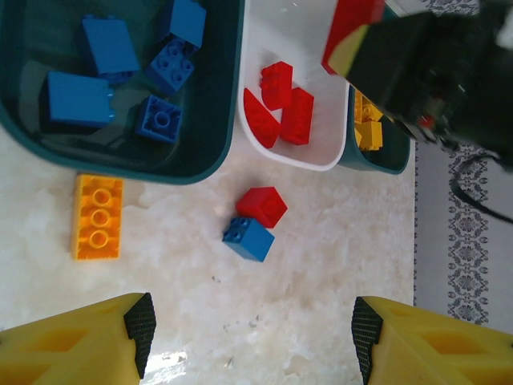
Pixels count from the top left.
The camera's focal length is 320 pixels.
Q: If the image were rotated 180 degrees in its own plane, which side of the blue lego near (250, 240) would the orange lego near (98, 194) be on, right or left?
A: right
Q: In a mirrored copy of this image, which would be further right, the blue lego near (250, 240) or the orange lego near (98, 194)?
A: the orange lego
